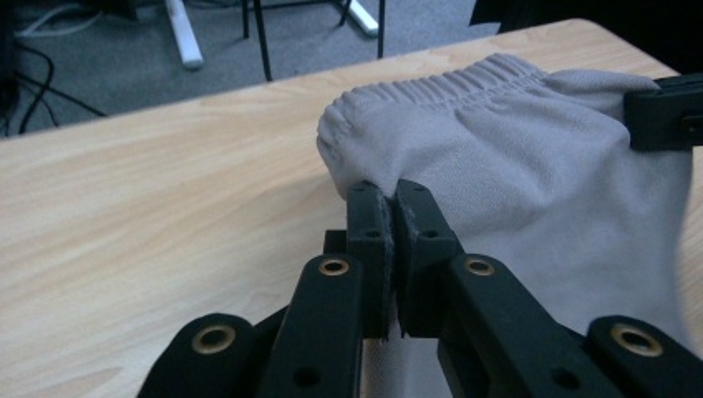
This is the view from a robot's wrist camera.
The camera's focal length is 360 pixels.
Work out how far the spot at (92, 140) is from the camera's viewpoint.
0.267 m
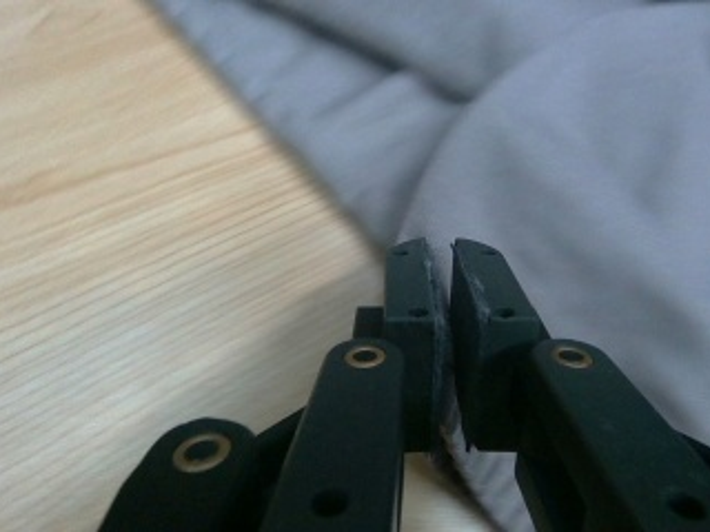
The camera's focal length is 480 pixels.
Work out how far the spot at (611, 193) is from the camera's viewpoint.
0.124 m
